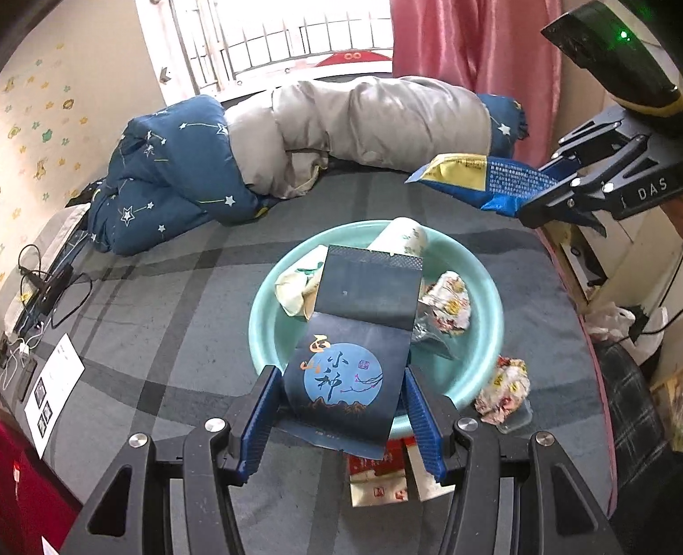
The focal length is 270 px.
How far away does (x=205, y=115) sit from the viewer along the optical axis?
18.89 inches

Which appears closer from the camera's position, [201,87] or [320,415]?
[320,415]

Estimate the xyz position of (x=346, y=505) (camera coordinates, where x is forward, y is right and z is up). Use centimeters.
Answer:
(21.2, 0.6, -23.6)

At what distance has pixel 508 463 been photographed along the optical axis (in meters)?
0.057

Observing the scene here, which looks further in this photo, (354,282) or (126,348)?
(126,348)

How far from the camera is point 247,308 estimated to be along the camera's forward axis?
0.410m

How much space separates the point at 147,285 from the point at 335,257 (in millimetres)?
563

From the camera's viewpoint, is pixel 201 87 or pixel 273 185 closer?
pixel 273 185

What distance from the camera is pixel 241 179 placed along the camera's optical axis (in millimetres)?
522

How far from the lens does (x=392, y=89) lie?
1.639ft

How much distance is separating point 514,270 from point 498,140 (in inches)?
12.16

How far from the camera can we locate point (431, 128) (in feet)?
1.608

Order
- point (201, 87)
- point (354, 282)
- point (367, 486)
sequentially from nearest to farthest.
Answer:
1. point (354, 282)
2. point (367, 486)
3. point (201, 87)

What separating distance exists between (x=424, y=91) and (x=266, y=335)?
1.876ft

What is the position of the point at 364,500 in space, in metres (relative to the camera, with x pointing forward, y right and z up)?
(0.201, 0.024, -0.216)

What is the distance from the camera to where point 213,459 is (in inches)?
2.22

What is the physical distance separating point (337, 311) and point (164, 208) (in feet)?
2.031

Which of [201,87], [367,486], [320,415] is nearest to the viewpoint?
[320,415]

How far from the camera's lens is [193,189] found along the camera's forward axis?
1.617ft

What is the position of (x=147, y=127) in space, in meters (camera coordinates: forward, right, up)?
(0.476, -0.476, 0.387)

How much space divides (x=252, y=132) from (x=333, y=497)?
2.078ft

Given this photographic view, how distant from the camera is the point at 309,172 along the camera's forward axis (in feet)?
2.014

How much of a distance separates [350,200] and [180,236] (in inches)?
16.79
